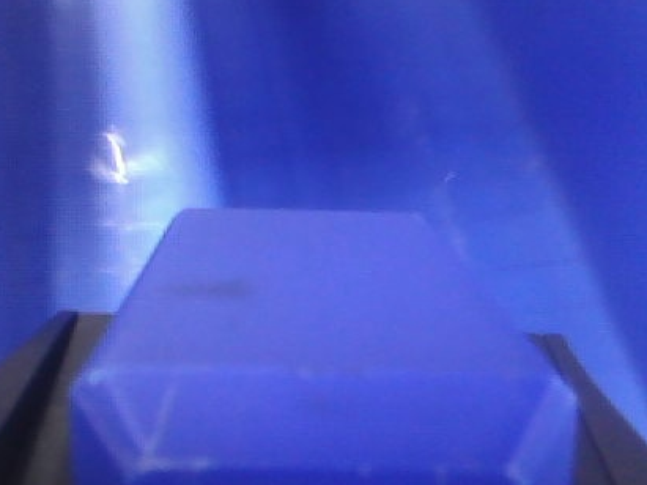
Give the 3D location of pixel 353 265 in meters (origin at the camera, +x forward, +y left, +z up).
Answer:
(0.094, -0.004, -0.003)

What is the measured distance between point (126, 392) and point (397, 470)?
2.3cm

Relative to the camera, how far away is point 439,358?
72 millimetres

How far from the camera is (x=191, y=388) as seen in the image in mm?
67

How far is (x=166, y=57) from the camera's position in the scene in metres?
0.487

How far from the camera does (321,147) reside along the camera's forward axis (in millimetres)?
461

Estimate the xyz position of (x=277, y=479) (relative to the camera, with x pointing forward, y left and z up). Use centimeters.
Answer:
(6.2, 0.4, -1.9)

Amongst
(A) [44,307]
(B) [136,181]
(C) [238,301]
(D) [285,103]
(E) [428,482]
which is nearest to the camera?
(E) [428,482]

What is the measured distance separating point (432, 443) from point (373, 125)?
0.417m

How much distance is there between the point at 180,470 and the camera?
0.062 m

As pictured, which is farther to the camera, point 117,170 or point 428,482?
point 117,170

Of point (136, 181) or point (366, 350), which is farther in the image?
point (136, 181)

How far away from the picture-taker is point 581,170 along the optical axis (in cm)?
42.8

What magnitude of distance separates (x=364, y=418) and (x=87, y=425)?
0.023 m

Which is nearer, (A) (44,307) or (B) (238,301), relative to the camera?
(B) (238,301)

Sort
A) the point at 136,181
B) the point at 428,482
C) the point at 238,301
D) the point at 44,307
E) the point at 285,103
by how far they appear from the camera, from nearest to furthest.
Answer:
the point at 428,482 → the point at 238,301 → the point at 44,307 → the point at 136,181 → the point at 285,103

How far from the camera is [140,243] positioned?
420 millimetres

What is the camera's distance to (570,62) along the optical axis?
0.423 m

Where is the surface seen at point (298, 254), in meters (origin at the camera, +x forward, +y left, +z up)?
(0.097, 0.003, -0.001)

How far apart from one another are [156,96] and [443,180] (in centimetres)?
18.1

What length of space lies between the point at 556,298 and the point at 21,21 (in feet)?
1.196

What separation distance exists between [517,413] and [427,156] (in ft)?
1.323

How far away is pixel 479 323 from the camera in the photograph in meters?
0.081
